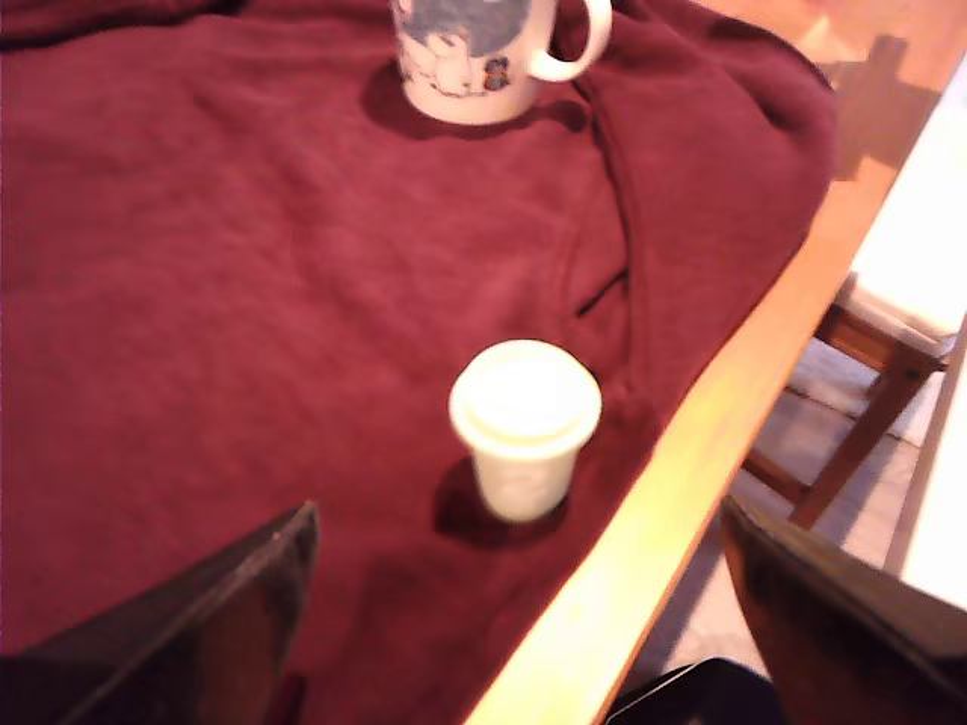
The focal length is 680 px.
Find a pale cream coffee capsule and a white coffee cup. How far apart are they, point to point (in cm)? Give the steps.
Pale cream coffee capsule: pixel (525, 428), depth ≈ 15.9 cm
White coffee cup: pixel (481, 58), depth ≈ 30.7 cm
Difference across the image ≈ 15.4 cm
Depth difference = 30.7 - 15.9 = 14.8 cm
Total distance = √(difference across the image² + depth difference²) = √(15.4² + 14.8²) = 21.4 cm
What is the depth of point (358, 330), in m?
0.235
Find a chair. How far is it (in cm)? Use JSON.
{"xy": [884, 348], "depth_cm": 68.9}
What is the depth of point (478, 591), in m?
0.175
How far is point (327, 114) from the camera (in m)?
0.330
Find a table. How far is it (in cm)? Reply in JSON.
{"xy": [227, 287], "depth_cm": 24.8}
